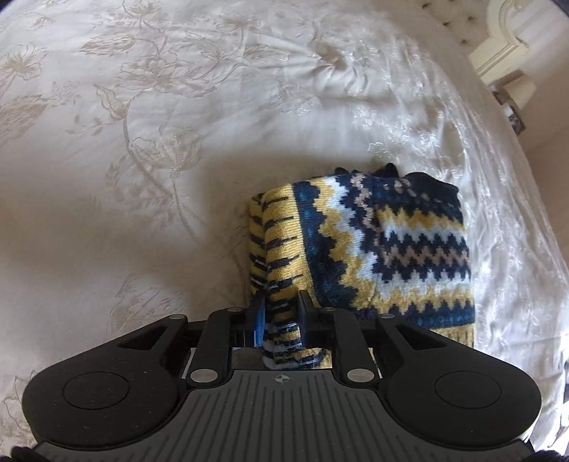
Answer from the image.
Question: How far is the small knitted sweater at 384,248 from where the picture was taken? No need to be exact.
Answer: 18 centimetres or so.

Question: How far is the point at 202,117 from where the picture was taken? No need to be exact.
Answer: 19 centimetres or so.

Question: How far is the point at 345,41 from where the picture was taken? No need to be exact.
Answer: 36 centimetres or so.

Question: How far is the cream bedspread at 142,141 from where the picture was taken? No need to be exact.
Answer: 16 centimetres or so.

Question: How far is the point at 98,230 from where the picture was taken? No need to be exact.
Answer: 13 centimetres or so.

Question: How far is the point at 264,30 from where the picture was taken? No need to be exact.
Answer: 27 centimetres or so.

